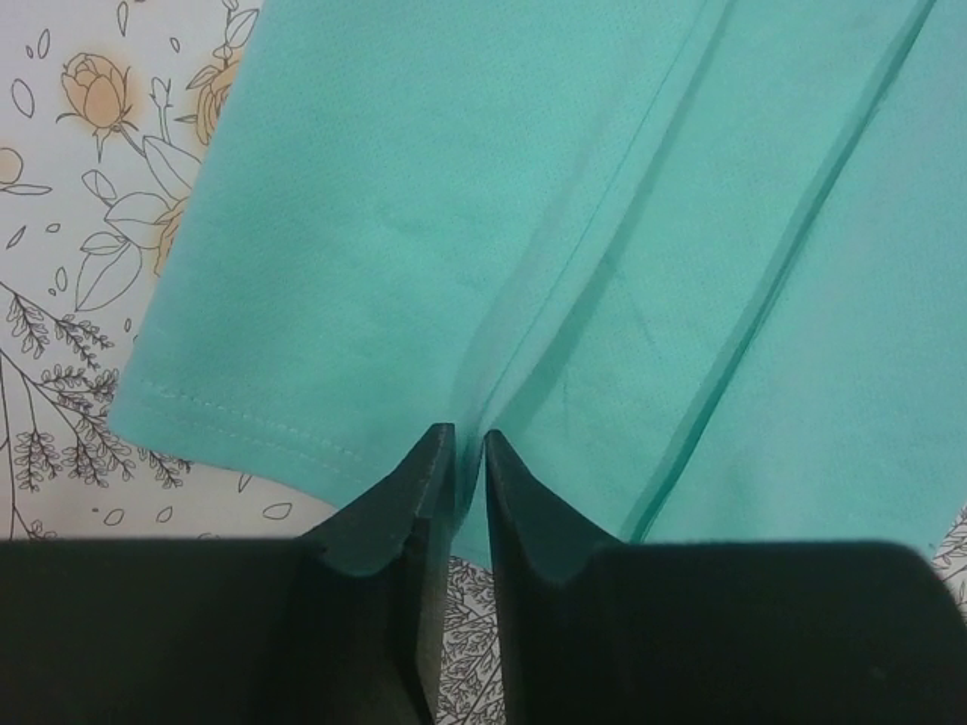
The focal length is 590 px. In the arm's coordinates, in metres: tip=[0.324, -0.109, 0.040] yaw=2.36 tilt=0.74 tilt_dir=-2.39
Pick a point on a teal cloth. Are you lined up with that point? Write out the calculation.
Teal cloth: pixel (571, 225)
Going straight down, the gripper lands at: (464, 420)
Offset right in the picture ≈ 0.030 m
Offset up in the picture ≈ 0.055 m
Picture right, in the arm's axes = (cos(yaw), sin(yaw)) = (cos(2.36), sin(2.36)) = (-0.710, 0.704)
Picture up, in the arm's axes = (-sin(yaw), cos(yaw)) = (-0.704, -0.710)
Move = offset right · picture right + offset up · picture up = 0.030 · (-0.710, 0.704) + 0.055 · (-0.704, -0.710) = (-0.060, -0.018) m
Goal = tip + move = (0.324, -0.109) + (-0.060, -0.018) = (0.264, -0.127) m
Length of the move = √((-0.060)² + (-0.018)²) = 0.063 m
Lined up (within 0.02 m)? 0.063 ≥ 0.02, so no
